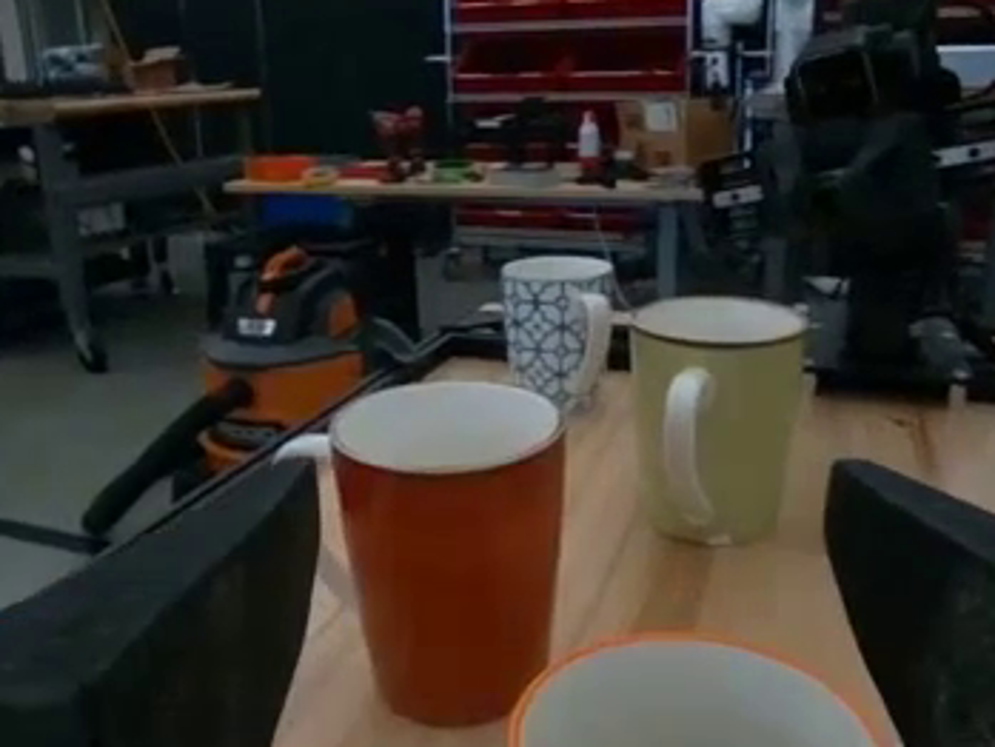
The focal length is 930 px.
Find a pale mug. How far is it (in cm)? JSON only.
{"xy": [714, 343], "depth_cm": 45.9}
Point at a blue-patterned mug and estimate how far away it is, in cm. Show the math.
Position in the image: (554, 286)
Edge pixels: (508, 333), (608, 333)
Apparent size = 608 − 508 = 100 px
Actual size ≈ 7.8 cm
Depth = focal length × actual size ÷ apparent size = 930 × 7.8 ÷ 100 = 72.5 cm
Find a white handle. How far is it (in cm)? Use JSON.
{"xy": [688, 394], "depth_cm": 45.1}
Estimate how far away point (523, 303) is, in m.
0.698
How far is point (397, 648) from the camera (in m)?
0.360
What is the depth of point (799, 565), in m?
0.480
